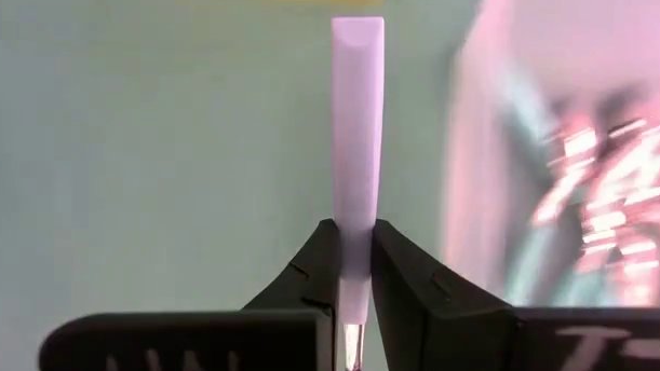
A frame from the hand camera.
estimated depth of the spot at (148, 104): 7.8 in.
camera-to-spot at (62, 211) distance: 7.4 in.
point-to-point distance the spot at (643, 21)–the spot at (526, 251): 6.5 in.
camera-to-spot at (158, 203) distance: 7.5 in.
direct distance the spot at (158, 203)–the spot at (215, 272): 1.9 in.
